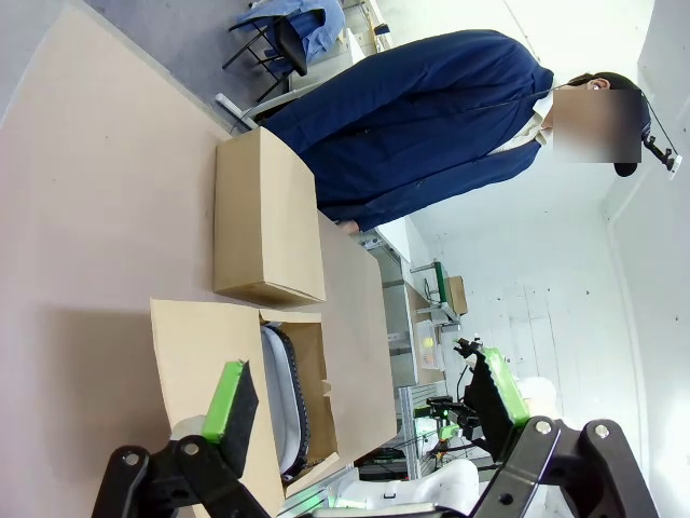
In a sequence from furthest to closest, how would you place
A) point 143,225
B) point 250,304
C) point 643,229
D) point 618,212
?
point 618,212
point 643,229
point 250,304
point 143,225

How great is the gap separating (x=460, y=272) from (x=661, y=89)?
8.139ft

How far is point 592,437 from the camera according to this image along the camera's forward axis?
0.265 ft

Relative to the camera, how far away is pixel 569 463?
83mm

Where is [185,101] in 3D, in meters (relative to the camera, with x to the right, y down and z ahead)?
(-0.237, -0.242, 0.515)

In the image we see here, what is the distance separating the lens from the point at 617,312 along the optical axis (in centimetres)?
296.8

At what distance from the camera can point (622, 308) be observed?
2.958m

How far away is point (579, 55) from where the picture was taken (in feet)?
7.121

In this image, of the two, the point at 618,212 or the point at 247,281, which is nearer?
the point at 247,281

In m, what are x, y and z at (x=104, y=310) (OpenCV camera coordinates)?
(-0.245, 0.046, 0.344)

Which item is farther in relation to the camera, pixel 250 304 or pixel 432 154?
pixel 432 154

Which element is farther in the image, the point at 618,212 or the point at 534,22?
the point at 618,212

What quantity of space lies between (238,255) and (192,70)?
5.420 feet

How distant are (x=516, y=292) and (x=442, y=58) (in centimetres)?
310.3

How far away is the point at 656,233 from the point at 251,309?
10.965 ft

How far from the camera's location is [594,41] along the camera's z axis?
6.675 ft

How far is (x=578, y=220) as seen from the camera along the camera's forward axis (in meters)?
3.341

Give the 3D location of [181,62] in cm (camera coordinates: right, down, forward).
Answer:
(-80.3, -99.3, 162.7)

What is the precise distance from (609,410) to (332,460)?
11.096ft

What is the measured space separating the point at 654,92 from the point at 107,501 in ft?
11.051

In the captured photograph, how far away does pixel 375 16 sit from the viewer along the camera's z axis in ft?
7.419

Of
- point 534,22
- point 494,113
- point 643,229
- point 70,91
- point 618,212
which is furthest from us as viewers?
point 618,212

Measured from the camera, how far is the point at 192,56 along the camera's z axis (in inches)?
67.26
